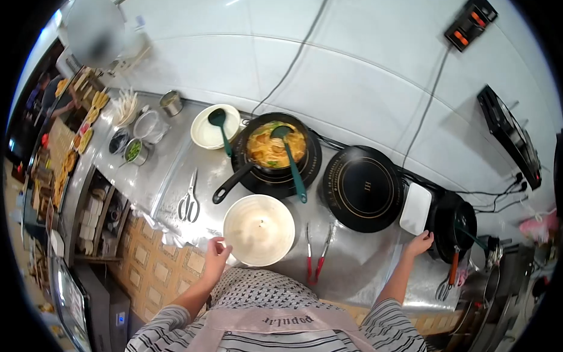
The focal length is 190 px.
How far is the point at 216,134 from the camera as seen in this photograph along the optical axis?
0.751m

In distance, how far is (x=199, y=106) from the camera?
0.860 metres

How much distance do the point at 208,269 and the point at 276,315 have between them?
22.7 cm

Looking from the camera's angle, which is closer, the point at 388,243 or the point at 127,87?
the point at 388,243

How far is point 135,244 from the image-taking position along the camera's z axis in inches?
51.63

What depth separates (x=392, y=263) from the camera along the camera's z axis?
586mm

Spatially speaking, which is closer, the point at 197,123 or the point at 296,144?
the point at 296,144

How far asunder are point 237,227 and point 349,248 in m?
0.408

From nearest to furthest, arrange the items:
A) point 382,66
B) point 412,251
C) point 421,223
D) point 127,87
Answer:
1. point 382,66
2. point 412,251
3. point 421,223
4. point 127,87

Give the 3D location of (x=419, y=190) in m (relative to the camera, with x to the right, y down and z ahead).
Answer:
(0.600, 0.064, 0.644)

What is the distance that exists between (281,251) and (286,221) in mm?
98

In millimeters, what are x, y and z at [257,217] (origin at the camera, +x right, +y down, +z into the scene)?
(-83, 143, 627)

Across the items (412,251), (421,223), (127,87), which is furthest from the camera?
(127,87)

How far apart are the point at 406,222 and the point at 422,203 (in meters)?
0.118

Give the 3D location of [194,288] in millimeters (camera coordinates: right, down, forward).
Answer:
(-207, 262, 340)

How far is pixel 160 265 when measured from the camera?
1.256 meters

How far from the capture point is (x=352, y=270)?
580 millimetres

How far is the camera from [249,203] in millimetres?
599

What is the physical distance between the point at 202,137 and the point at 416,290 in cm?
116.8

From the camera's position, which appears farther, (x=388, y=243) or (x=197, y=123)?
(x=197, y=123)

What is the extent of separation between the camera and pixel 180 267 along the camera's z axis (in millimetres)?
1280

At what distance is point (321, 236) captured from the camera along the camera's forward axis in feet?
2.047

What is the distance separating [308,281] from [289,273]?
76 mm
